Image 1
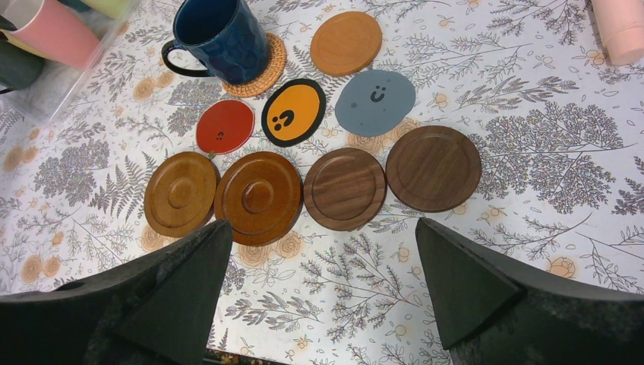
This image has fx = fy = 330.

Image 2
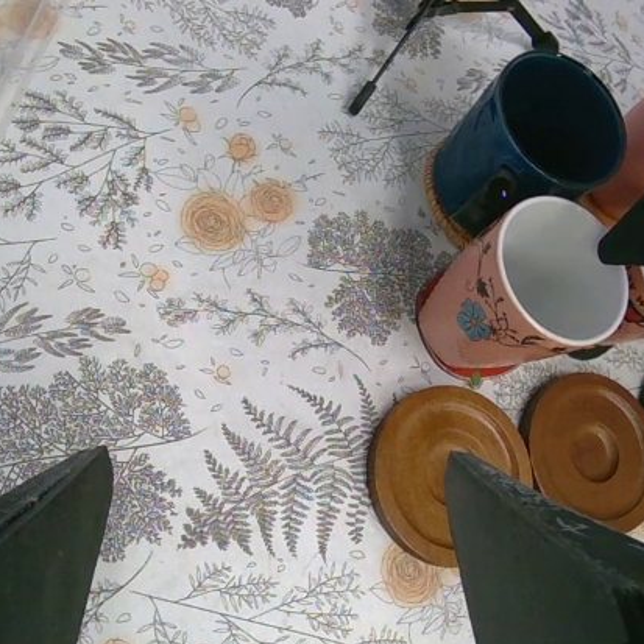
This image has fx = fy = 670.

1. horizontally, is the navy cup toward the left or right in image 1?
Left
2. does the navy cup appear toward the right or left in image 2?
Right
